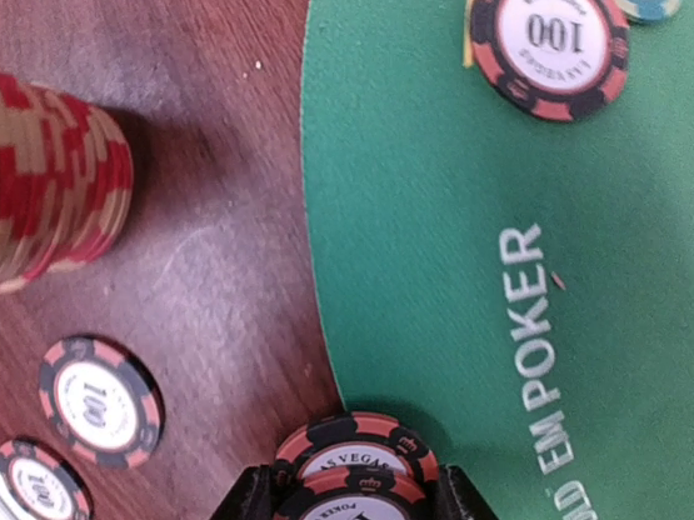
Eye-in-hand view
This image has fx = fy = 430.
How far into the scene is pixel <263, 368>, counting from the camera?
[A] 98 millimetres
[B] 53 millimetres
[A] 98 millimetres
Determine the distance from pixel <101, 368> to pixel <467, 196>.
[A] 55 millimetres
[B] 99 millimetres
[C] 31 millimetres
[B] 99 millimetres
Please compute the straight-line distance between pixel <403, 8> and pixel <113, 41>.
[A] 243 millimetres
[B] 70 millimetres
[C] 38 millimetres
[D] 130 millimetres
[B] 70 millimetres
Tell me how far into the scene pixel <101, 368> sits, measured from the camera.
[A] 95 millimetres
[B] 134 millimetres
[A] 95 millimetres
